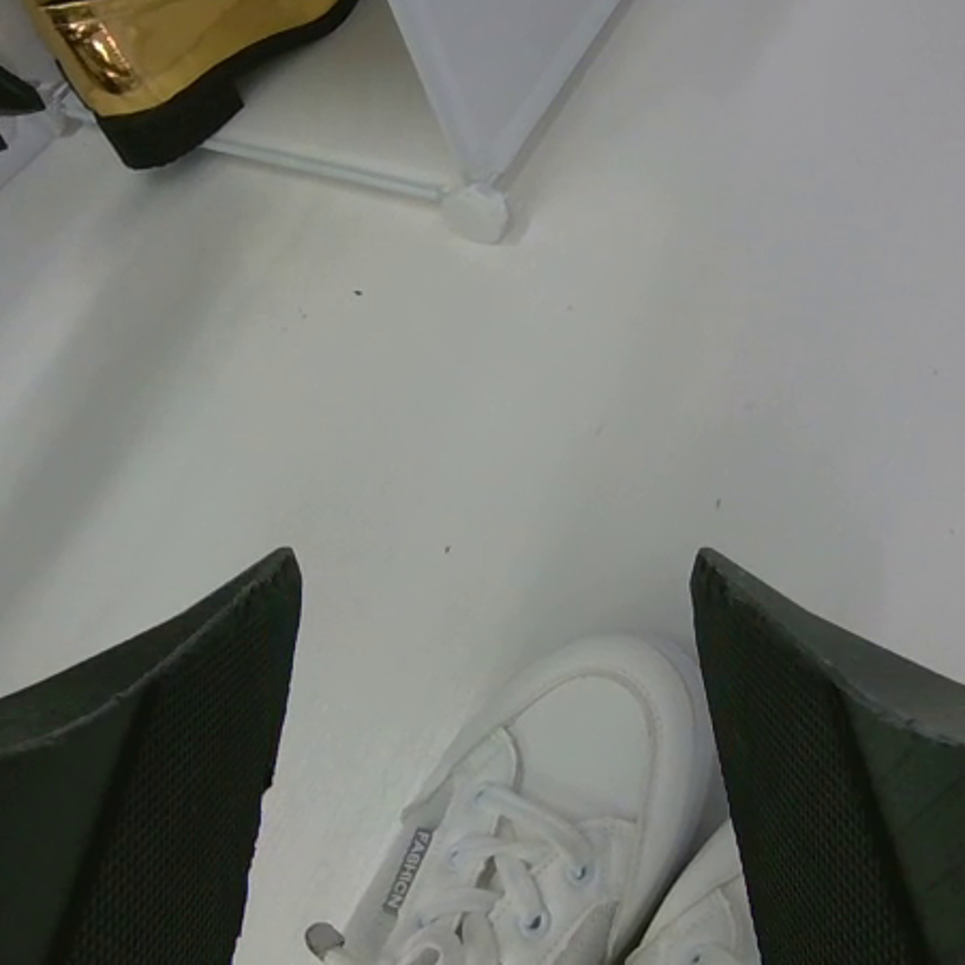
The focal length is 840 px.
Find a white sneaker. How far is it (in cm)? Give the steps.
Pixel: (542, 841)
Edge pixels: (442, 760), (645, 915)
Apparent size = sqrt((645 - 442)**2 + (915 - 760)**2) = 255 px
True size ~ 8.2 cm
Distance from the camera = focal length * true size / apparent size = 840 * 8.2 / 255 = 27.0 cm
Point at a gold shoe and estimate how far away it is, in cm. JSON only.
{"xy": [152, 39], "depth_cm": 51.6}
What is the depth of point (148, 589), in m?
0.41
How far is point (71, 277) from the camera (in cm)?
55.0
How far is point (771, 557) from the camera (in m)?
0.33
